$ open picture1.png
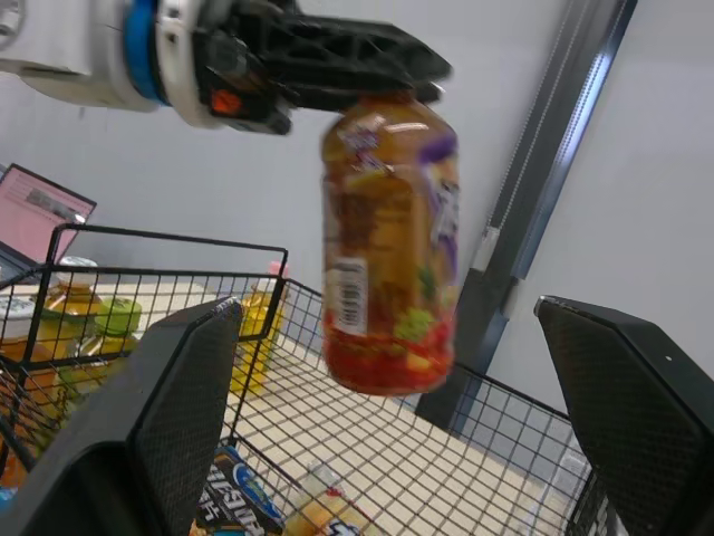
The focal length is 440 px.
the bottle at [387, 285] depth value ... 16.1 centimeters
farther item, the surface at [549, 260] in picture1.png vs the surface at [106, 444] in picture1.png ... The surface at [549, 260] in picture1.png
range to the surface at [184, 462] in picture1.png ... 7.0 centimeters
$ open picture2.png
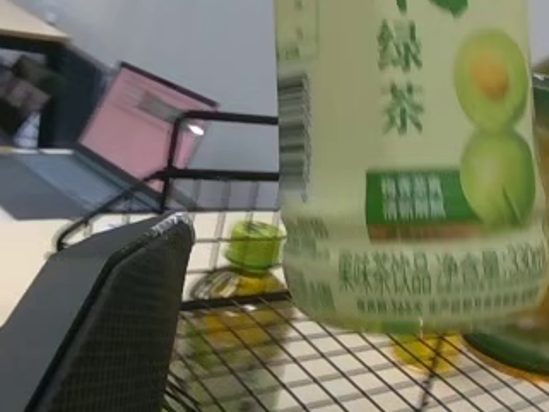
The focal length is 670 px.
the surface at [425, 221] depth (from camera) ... 12.2 centimeters
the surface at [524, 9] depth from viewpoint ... 12.5 centimeters
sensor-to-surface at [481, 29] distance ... 12.1 centimeters
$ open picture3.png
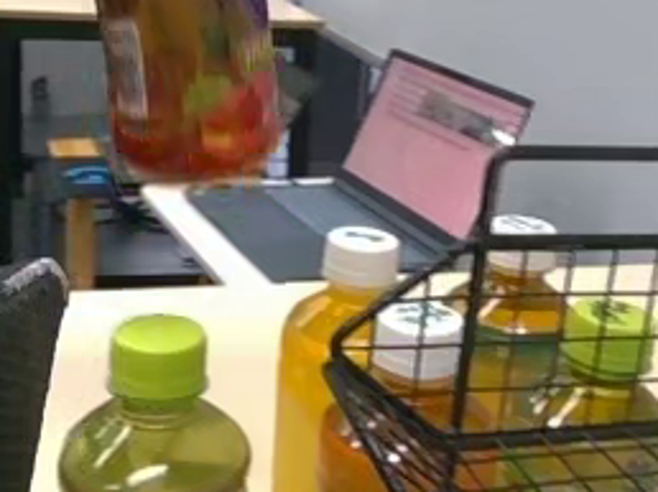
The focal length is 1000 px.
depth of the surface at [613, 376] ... 35.0 centimeters
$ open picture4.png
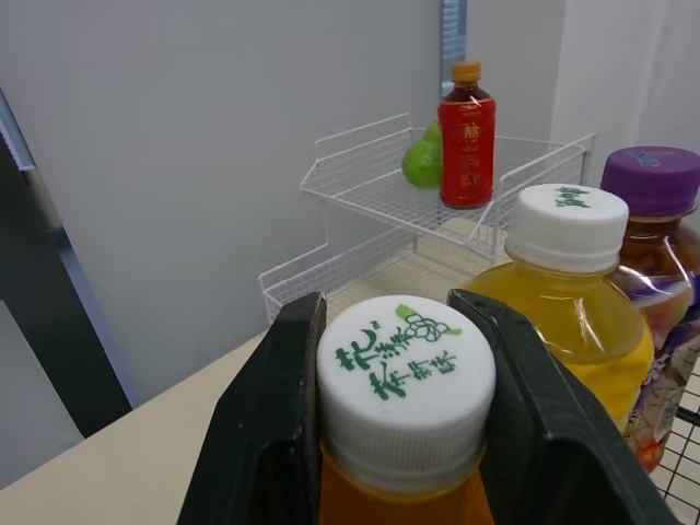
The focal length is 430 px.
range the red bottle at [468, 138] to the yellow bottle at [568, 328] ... 29.8 centimeters
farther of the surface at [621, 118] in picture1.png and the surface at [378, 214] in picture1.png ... The surface at [621, 118] in picture1.png
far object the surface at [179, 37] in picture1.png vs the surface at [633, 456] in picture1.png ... The surface at [179, 37] in picture1.png
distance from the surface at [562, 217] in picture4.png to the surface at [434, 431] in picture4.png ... 6.6 centimeters
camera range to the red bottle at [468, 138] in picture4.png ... 37.6 centimeters
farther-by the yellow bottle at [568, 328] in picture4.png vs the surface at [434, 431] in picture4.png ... 4.7 centimeters
